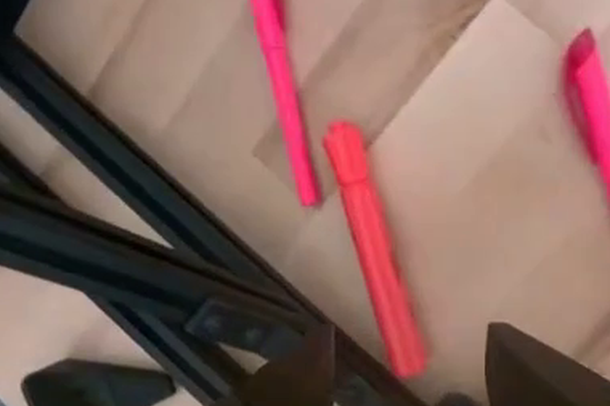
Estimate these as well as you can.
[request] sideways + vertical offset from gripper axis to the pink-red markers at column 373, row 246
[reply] Left 0.7 centimetres / down 2.3 centimetres.
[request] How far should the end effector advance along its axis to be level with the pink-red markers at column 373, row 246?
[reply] Approximately 12.8 centimetres.
